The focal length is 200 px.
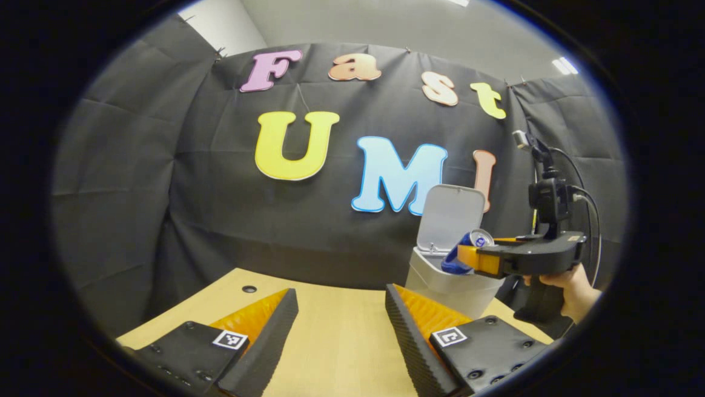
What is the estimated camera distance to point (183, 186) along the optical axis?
1.647ft

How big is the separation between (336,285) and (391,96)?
2.324ft

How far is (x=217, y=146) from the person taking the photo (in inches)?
20.04

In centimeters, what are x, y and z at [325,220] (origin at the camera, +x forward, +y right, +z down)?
(54.4, -7.6, 7.0)

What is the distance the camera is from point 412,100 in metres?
0.527

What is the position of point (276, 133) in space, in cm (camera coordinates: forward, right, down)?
(51.6, -22.2, -22.3)

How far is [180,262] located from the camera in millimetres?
503

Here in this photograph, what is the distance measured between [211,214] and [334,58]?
0.752m

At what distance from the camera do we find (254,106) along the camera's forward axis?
0.516 meters

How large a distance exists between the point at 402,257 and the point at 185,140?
2.991 ft

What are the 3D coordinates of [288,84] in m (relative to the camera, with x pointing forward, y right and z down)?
(0.516, -0.203, -0.433)

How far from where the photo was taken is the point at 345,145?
0.532 m

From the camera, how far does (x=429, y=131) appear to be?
0.536 metres

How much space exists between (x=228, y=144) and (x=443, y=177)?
68.5 cm

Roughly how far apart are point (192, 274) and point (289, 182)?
0.598 metres

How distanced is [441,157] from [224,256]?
0.799 m

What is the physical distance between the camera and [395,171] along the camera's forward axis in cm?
52.8

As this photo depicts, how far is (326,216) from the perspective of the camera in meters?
0.544
